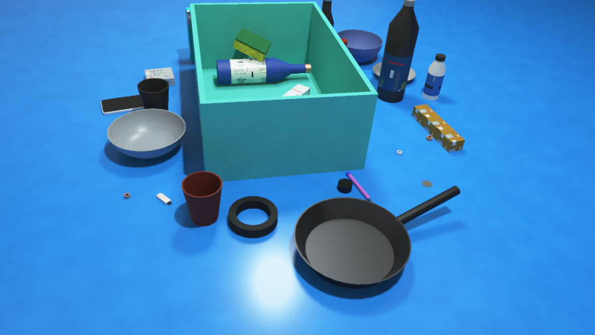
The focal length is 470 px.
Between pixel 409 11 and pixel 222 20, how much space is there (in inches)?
22.69

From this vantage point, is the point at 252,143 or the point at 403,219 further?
the point at 252,143

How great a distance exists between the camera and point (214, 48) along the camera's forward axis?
154.9 cm

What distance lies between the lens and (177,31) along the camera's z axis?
181.9cm

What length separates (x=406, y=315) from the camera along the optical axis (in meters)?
0.879

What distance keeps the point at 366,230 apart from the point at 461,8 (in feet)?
5.290

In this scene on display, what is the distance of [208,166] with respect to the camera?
110.6 cm

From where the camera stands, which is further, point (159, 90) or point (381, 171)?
point (159, 90)

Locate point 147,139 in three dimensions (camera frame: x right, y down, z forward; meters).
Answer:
(-0.399, -0.075, 1.253)

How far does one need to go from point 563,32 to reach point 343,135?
149.0 centimetres

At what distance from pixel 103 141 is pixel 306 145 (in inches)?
21.39

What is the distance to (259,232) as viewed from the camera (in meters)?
1.000

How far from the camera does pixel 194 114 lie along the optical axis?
53.87 inches

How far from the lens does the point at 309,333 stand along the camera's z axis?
837 mm

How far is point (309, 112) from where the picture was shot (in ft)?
3.517

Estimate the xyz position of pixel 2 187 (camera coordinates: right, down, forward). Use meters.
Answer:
(-0.674, 0.045, 1.081)

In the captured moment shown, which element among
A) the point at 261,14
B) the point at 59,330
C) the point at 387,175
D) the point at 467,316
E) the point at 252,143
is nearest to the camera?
the point at 59,330

